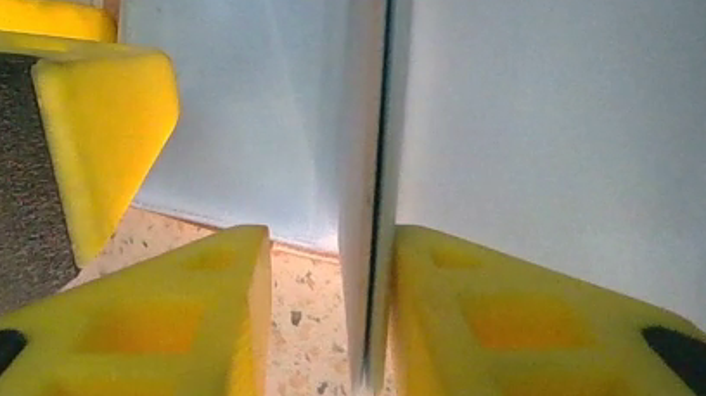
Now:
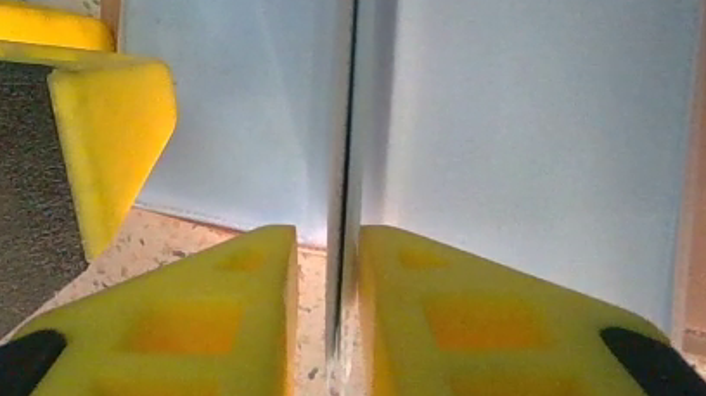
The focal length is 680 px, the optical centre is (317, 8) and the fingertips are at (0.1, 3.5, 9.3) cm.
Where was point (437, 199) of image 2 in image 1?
[457, 203]
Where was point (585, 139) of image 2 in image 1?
[622, 141]
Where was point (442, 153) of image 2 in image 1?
[462, 153]
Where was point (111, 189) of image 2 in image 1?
[104, 190]
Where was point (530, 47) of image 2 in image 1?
[562, 38]
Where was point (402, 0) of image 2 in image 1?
out of view
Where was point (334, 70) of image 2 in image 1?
[350, 62]
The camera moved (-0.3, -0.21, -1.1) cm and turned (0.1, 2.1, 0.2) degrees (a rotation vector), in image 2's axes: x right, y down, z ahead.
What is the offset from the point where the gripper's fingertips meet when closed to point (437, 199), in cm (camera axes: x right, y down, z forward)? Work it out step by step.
In image 1: (457, 203)
Lens distortion: small
With the camera's turn undone = (457, 203) rotated by (-0.1, -2.1, -0.2) degrees = (432, 203)
Parallax in x = 432 - 437 = -5 px, too small to triangulate
Depth by eye ≈ 14.0 cm
Right of the camera = (x - centre x) × depth / focal length = (437 - 317) × 14.0 / 680 = 2.5 cm
Down from the camera = (y - centre y) × depth / focal length = (199 - 8) × 14.0 / 680 = 3.9 cm
From the fingertips = (right, down, depth) - fingertips = (2.5, 3.9, 14.0) - (0.1, 3.5, 9.3) = (2.4, 0.4, 4.7) cm
If I closed now, would that point be between the fingertips? no
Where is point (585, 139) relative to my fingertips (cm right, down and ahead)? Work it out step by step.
In image 1: (622, 141)
Lens distortion: small
With the camera's turn undone = (622, 141) rotated by (-0.1, -2.1, -0.2) degrees = (593, 139)
Parallax in x = 593 - 585 = 8 px, too small to triangulate
Depth by eye ≈ 13.0 cm
Right of the camera = (x - centre x) × depth / focal length = (585 - 317) × 13.0 / 680 = 5.1 cm
Down from the camera = (y - centre y) × depth / focal length = (139 - 8) × 13.0 / 680 = 2.5 cm
From the fingertips = (right, down, depth) - fingertips = (5.1, 2.5, 13.0) - (0.1, 3.5, 9.3) = (5.0, -1.0, 3.7) cm
If I closed now, would that point be between the fingertips? no
